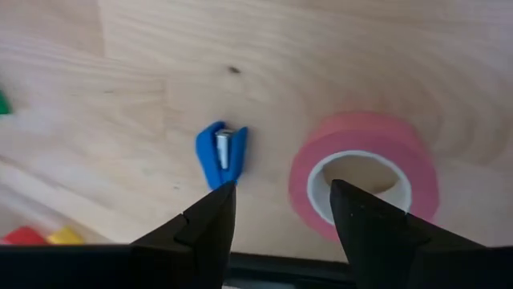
1. If you stood beside the camera facing the same way as the lens, which side is the pink-red roll at (365, 172) on, right or left? Answer in JSON.
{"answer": "right"}
2. If the photo were rotated 180 degrees, would the pink-red roll at (365, 172) be to the left or right of the small blue staple remover at (222, 151)? Answer in JSON.
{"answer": "left"}
